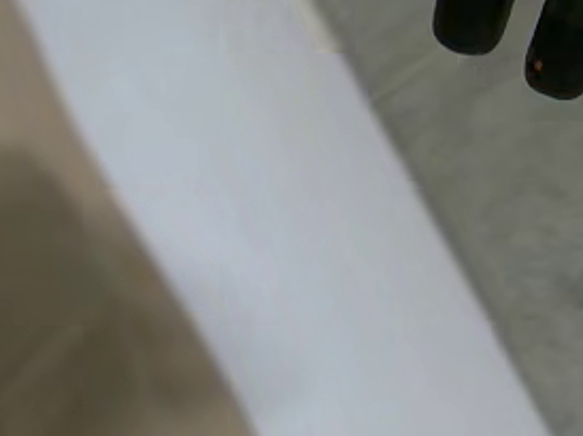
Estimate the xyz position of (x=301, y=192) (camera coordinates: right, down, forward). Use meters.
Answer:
(0.005, -0.014, 0.497)

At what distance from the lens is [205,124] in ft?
1.487

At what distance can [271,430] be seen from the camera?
0.351 m

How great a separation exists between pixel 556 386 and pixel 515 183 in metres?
0.147

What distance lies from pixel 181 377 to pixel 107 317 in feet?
0.129

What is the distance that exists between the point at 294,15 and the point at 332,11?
5.5 cm

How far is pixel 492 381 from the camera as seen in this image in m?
0.574

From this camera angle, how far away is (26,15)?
14.99 inches

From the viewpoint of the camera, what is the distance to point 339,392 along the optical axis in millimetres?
412

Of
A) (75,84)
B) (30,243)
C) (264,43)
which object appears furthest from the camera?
(264,43)

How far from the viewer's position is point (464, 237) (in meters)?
0.640

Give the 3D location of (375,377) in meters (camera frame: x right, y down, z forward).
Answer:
(0.044, 0.085, 0.447)

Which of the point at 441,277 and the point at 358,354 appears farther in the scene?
the point at 441,277

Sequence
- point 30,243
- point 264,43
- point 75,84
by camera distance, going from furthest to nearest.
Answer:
point 264,43, point 75,84, point 30,243

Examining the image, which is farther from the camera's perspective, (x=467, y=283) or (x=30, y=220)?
(x=467, y=283)

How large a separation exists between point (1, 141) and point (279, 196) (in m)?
0.191

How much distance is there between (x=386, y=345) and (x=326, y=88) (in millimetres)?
225

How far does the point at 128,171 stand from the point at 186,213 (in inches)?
1.37

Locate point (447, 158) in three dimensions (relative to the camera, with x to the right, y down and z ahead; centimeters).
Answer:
(11.6, -4.4, 64.9)

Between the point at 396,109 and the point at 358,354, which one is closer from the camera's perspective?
the point at 358,354

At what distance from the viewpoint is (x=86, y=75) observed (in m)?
0.392

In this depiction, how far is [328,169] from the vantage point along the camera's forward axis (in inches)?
21.66

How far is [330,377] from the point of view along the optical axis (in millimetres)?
412
